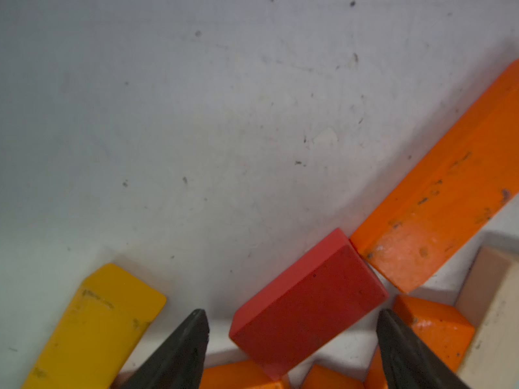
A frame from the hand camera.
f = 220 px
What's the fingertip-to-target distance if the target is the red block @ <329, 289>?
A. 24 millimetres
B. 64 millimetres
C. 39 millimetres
A
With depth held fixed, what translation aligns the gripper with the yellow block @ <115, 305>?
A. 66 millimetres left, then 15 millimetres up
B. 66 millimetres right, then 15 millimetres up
A
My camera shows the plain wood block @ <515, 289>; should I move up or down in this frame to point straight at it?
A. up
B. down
A
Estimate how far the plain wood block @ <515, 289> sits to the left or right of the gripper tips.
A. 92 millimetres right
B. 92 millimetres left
A
